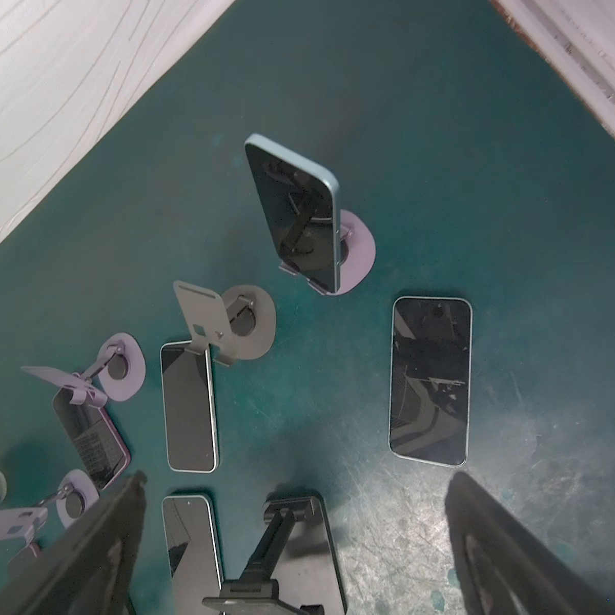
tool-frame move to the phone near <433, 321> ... 13.9 cm right; 8.2 cm down; 23.3 cm forward
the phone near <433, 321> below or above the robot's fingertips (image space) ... Above
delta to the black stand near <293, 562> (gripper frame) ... 0.2 cm right; 31.0 cm down; 14.9 cm forward
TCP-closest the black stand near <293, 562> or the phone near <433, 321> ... The phone
